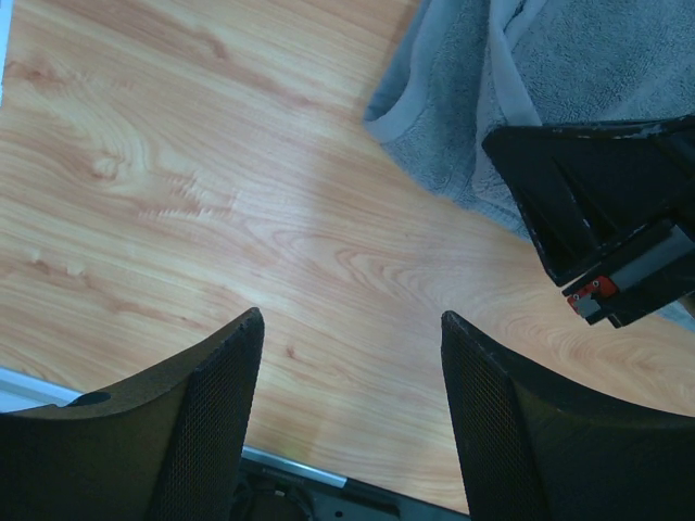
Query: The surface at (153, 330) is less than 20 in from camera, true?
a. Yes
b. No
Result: a
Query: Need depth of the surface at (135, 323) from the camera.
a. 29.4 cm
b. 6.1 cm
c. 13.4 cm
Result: a
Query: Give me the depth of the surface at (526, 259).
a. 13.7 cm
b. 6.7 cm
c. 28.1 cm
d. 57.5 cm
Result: c
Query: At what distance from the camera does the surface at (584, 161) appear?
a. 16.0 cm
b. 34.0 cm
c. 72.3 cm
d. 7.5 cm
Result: a
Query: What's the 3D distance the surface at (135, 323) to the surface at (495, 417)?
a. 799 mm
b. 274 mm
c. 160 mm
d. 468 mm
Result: b
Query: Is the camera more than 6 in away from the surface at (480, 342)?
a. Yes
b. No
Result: b
